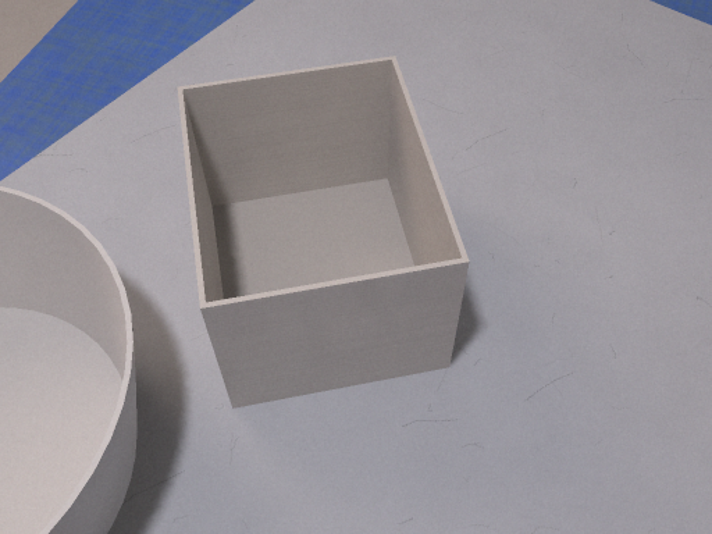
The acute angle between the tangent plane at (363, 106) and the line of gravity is 0°.
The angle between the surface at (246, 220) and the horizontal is 0°.
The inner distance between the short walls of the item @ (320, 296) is 9.2 cm.
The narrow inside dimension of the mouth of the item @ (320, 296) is 7.6 cm.
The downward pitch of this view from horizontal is 54°.
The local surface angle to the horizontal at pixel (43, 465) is 0°.
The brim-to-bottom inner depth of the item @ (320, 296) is 6.5 cm.
